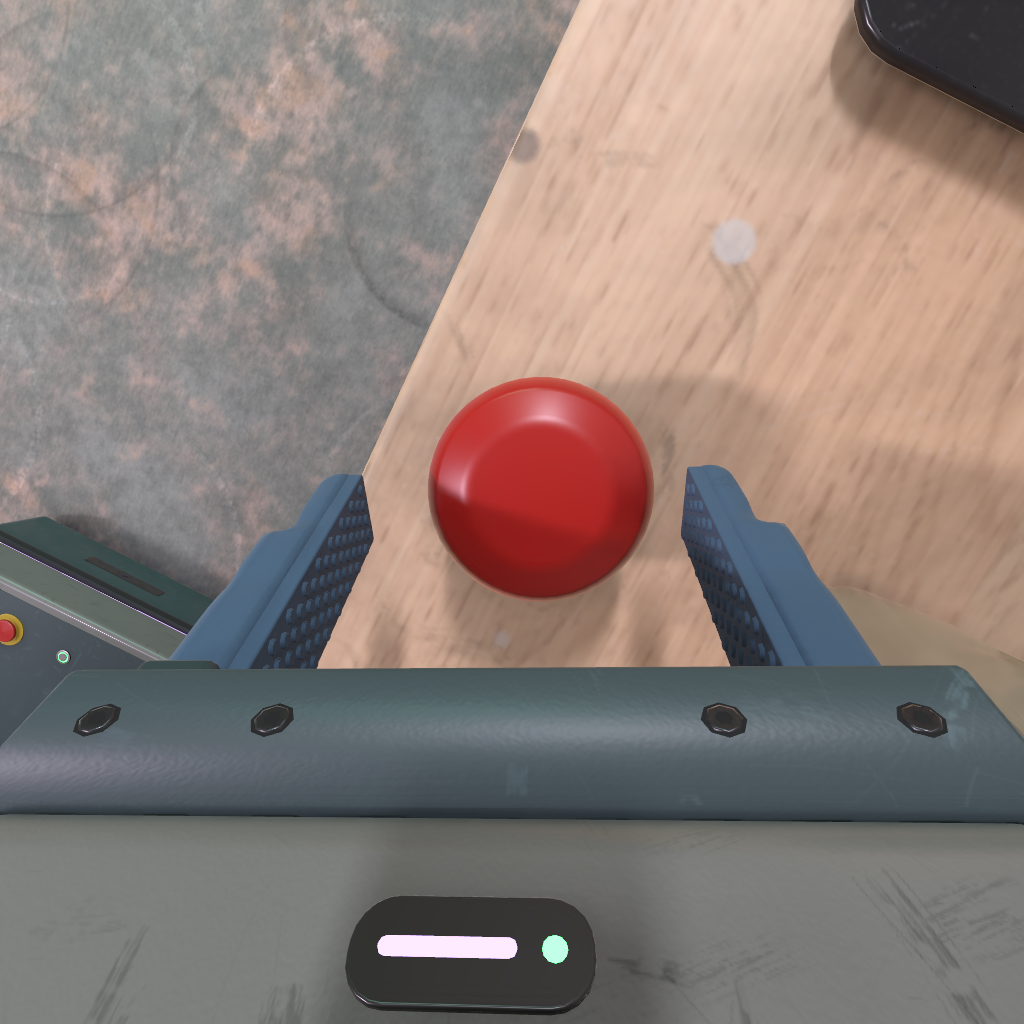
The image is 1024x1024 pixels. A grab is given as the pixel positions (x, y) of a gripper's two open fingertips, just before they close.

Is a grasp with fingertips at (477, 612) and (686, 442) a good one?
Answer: Yes

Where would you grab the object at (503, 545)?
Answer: [[408, 465], [679, 498]]

